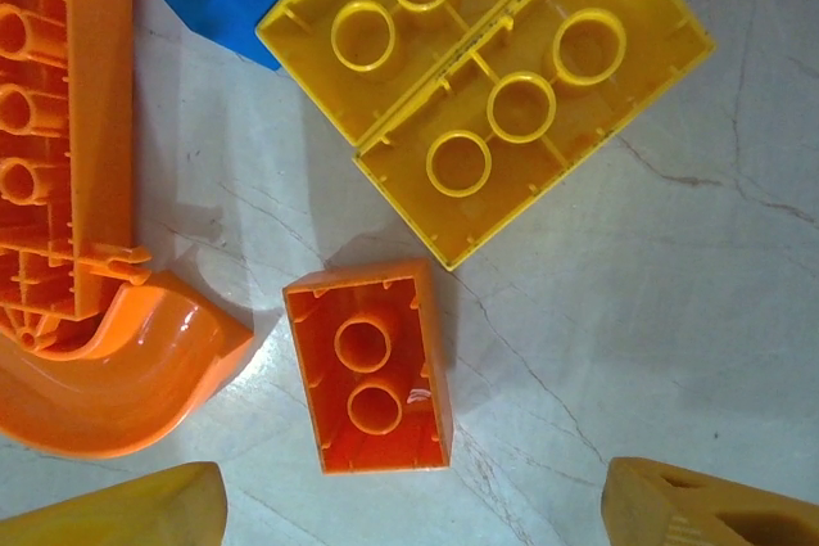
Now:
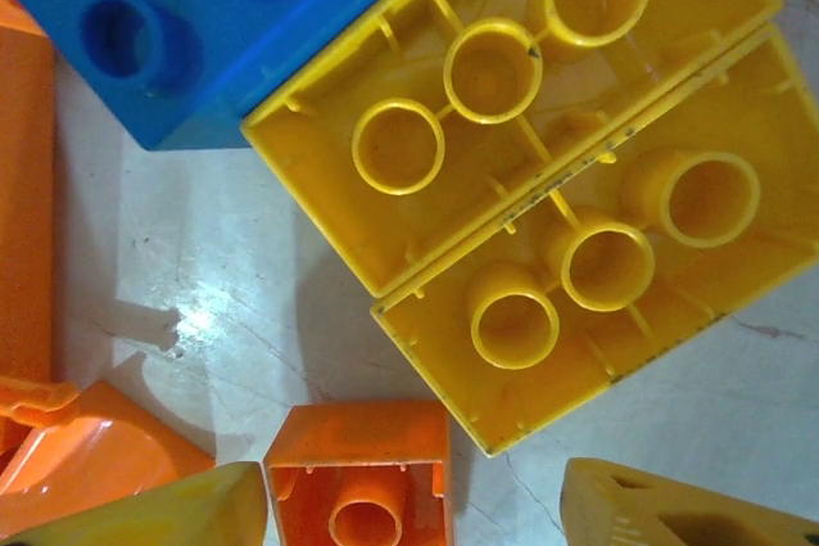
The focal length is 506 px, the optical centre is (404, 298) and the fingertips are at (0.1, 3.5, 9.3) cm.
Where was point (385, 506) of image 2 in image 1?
[377, 325]
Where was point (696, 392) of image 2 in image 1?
[635, 241]
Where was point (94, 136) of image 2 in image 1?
[160, 77]
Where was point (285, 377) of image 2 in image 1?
[304, 255]
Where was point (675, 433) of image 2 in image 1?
[624, 280]
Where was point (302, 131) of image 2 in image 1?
[300, 40]
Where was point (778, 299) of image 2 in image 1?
[693, 151]
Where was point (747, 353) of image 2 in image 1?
[673, 202]
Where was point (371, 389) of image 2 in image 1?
[369, 258]
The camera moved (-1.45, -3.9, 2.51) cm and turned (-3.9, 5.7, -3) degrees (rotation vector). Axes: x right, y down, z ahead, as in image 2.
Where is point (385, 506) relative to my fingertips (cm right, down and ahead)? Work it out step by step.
Same point in image 1: (377, 325)
Lens distortion: small
Corrected for the turn = (377, 325) rotated by (3.9, -5.7, 3) degrees = (326, 288)
Disparity in y = 288 − 506 = -218 px
Pixels from centre = 288 − 298 = -10 px
Depth = (focal length × move down − pixels from centre × move ahead) ÷ disparity = (506 × (-3.9) − (-10) × 2.51) ÷ (-218) = (-1973.4 − (-25.1)) ÷ (-218) = -1948.3 ÷ (-218) = 8.9 cm
Right of the camera = (x − centre x) × depth ÷ focal length = (385 − 404) × 8.9 ÷ 506 = -0.3 cm
Down from the camera = (y − centre y) × depth ÷ focal length = (506 − 298) × 8.9 ÷ 506 = 3.7 cm
From the fingertips = (right, down, depth) − fingertips = (-0.3, 3.7, 8.9) − (0.1, 3.5, 9.3) = (-0.4, 0.2, -0.4) cm
If I closed now, would that point be between the fingertips? yes
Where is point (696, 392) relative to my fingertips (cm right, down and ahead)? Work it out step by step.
Same point in image 1: (635, 241)
Lens distortion: small
Corrected for the turn = (635, 241) rotated by (3.9, -5.7, 3) degrees = (582, 219)
Disparity in y = 219 − 392 = -173 px
Pixels from centre = 219 − 298 = -79 px
Depth = (focal length × move down − pixels from centre × move ahead) ÷ disparity = (506 × (-3.9) − (-79) × 2.51) ÷ (-173) = (-1973.4 − (-198.29)) ÷ (-173) = -1775.11 ÷ (-173) = 10.3 cm
Right of the camera = (x − centre x) × depth ÷ focal length = (696 − 404) × 10.3 ÷ 506 = 5.9 cm
Down from the camera = (y − centre y) × depth ÷ focal length = (392 − 298) × 10.3 ÷ 506 = 1.9 cm
From the fingertips = (right, down, depth) − fingertips = (5.9, 1.9, 10.3) − (0.1, 3.5, 9.3) = (5.8, -1.6, 1.0) cm
If I closed now, would that point be between the fingertips? no
